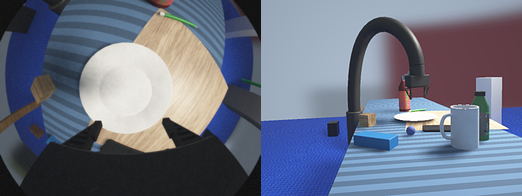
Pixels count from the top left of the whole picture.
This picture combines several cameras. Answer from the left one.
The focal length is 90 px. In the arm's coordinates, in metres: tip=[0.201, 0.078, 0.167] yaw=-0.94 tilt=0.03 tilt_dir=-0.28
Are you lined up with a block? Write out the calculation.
Block: pixel (42, 88)
Where the gripper would land: (130, 97)
Offset right in the image: about -0.198 m
Offset up in the image: about 0.043 m
Image right, in the arm's axes = (cos(yaw), sin(yaw)) = (cos(-0.94), sin(-0.94)) = (0.590, -0.808)
Image up, in the arm's axes = (-sin(yaw), cos(yaw)) = (0.808, 0.590)
Move = offset right * image right + offset up * image up = -0.198 * (0.590, -0.808) + 0.043 * (0.808, 0.590) = (-0.082, 0.185) m
Target = tip + move = (0.201, 0.078) + (-0.082, 0.185) = (0.119, 0.263) m
Distance to move = sqrt((-0.082)^2 + 0.185^2) = 0.202 m
Lined up (within 0.02 m)? 0.202 >= 0.02, so no
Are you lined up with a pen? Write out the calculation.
Pen: pixel (177, 19)
Where the gripper would land: (130, 97)
Offset right in the image: about 0.115 m
Offset up in the image: about 0.181 m
Image right, in the arm's axes = (cos(yaw), sin(yaw)) = (cos(-0.94), sin(-0.94)) = (0.590, -0.808)
Image up, in the arm's axes = (-sin(yaw), cos(yaw)) = (0.808, 0.590)
Move = offset right * image right + offset up * image up = 0.115 * (0.590, -0.808) + 0.181 * (0.808, 0.590) = (0.214, 0.014) m
Target = tip + move = (0.201, 0.078) + (0.214, 0.014) = (0.415, 0.092) m
Distance to move = sqrt(0.214^2 + 0.014^2) = 0.214 m
Lined up (within 0.02 m)? 0.214 >= 0.02, so no
